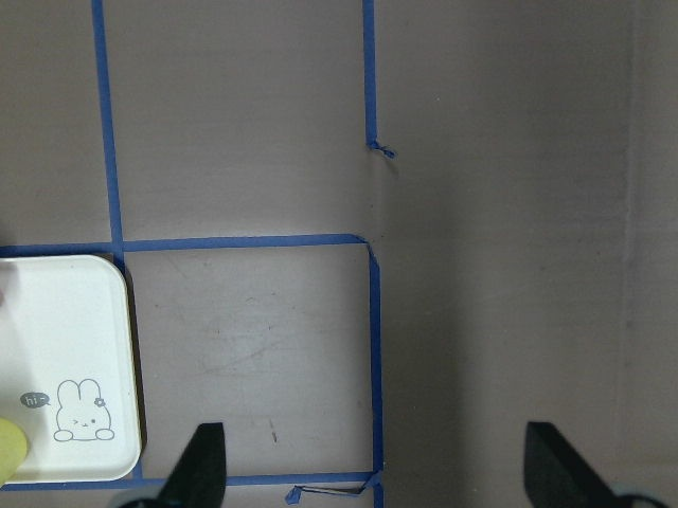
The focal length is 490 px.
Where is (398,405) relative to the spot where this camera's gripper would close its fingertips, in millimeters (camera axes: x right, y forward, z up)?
(42, 315, -90)

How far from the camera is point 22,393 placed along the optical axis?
18.48 inches

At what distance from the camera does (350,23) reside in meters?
0.43

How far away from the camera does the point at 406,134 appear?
0.44 meters

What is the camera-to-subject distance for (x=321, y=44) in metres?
0.43

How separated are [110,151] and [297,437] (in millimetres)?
321

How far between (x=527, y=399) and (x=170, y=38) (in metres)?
0.47

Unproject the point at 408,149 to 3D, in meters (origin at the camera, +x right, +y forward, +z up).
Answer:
(0.059, 0.445, 0.094)

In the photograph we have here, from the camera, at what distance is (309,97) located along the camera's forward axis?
0.44m

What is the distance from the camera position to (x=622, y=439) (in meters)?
0.48

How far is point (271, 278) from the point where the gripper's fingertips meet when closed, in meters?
0.31

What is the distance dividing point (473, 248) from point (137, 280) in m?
0.32

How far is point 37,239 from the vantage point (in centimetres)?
45.2

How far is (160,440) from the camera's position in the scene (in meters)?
0.48

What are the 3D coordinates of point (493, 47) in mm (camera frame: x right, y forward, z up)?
(133, 435, 184)

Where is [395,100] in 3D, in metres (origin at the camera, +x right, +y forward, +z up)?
(0.047, 0.440, 0.138)

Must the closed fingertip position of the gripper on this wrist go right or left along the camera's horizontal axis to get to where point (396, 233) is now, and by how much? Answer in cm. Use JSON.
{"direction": "right", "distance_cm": 3.7}

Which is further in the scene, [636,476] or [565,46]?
[636,476]

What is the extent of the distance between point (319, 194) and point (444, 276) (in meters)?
0.14

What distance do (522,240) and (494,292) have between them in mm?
55

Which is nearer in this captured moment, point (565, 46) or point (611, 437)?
point (565, 46)

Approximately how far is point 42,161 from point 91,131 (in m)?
0.05

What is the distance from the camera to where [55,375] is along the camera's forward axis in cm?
46.7

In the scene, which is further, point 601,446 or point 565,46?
point 601,446

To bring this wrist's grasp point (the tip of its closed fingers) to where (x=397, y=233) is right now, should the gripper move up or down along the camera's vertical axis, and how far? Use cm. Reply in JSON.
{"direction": "up", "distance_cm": 7.7}
